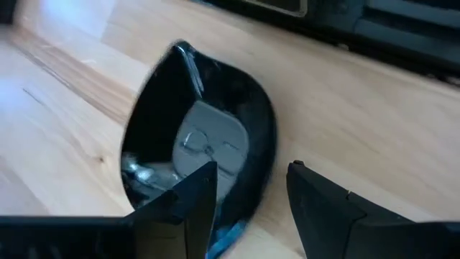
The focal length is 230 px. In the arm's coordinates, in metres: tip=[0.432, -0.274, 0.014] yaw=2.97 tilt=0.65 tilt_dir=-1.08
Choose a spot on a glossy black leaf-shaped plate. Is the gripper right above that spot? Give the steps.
Glossy black leaf-shaped plate: pixel (198, 144)
Going straight down, the gripper lands at: (253, 172)
Error right in the image ~ -0.029 m
Error up in the image ~ 0.013 m
Image right, in the arm's axes = (cos(yaw), sin(yaw)) = (cos(2.97), sin(2.97)) = (-0.985, 0.171)
Image up, in the arm's axes = (-sin(yaw), cos(yaw)) = (-0.171, -0.985)
Move = error right * image right + error up * image up = -0.029 * (-0.985, 0.171) + 0.013 * (-0.171, -0.985) = (0.026, -0.018) m
New position = tip + move = (0.432, -0.274) + (0.026, -0.018) = (0.458, -0.292) m
Length of the move = sqrt(0.026**2 + (-0.018)**2) = 0.032 m
Lined up (within 0.02 m)? 0.032 >= 0.02, so no
